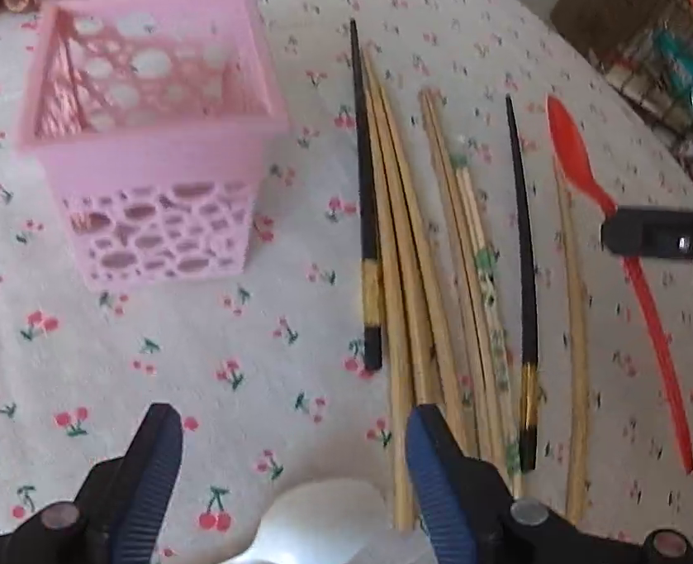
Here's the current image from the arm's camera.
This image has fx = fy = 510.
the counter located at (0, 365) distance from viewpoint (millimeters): 171
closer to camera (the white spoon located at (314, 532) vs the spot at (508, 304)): white spoon located at (314, 532)
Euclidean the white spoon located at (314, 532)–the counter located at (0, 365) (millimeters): 144
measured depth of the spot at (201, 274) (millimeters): 207
